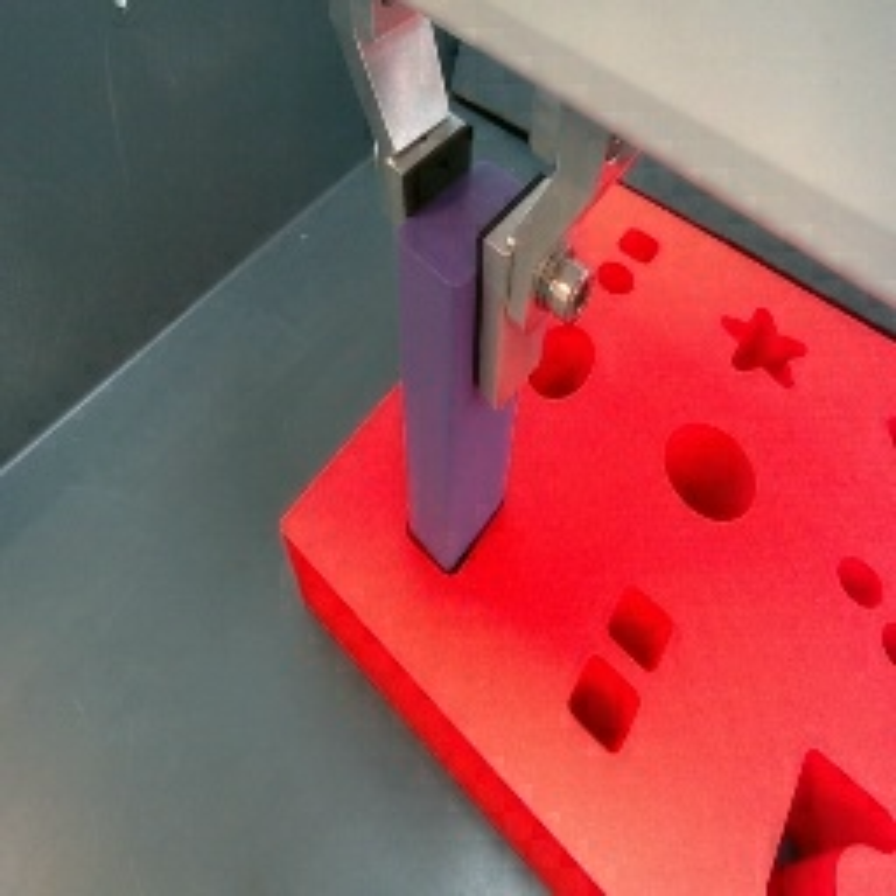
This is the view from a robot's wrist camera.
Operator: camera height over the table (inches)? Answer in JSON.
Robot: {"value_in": 8.8}
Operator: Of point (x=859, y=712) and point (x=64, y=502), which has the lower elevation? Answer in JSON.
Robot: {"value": "point (x=64, y=502)"}
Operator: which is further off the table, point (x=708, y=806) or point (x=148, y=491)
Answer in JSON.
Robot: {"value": "point (x=708, y=806)"}
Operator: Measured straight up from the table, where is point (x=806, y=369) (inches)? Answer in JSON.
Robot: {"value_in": 1.9}
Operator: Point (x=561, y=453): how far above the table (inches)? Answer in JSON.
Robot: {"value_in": 1.9}
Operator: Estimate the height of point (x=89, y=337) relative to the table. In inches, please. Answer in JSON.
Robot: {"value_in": 0.7}
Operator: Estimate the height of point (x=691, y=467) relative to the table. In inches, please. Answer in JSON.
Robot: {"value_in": 1.2}
